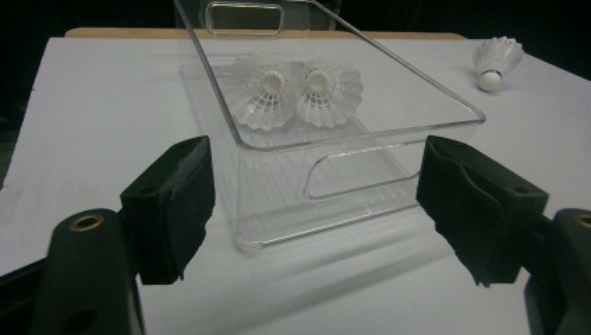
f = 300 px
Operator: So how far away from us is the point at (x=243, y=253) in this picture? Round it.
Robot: 18 centimetres
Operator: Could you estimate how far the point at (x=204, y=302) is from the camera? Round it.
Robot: 15 centimetres
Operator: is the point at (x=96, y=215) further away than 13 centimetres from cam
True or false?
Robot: false
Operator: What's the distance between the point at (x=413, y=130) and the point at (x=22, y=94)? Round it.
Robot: 151 centimetres
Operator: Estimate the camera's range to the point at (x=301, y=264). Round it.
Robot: 18 centimetres
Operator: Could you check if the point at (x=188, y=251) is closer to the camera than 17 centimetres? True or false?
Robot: true
